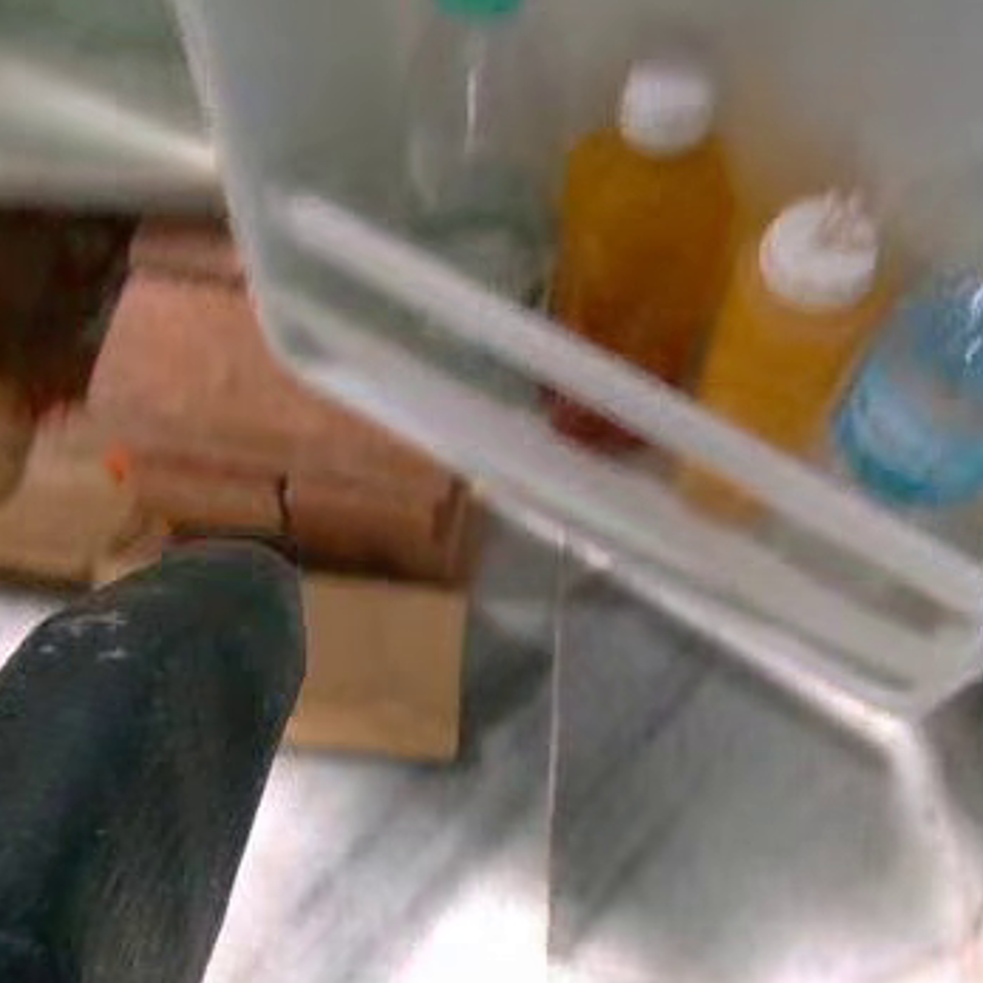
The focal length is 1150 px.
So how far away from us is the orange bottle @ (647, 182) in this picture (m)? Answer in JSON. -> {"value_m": 0.399}
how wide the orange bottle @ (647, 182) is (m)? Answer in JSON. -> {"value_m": 0.064}
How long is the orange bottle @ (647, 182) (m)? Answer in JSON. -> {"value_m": 0.112}
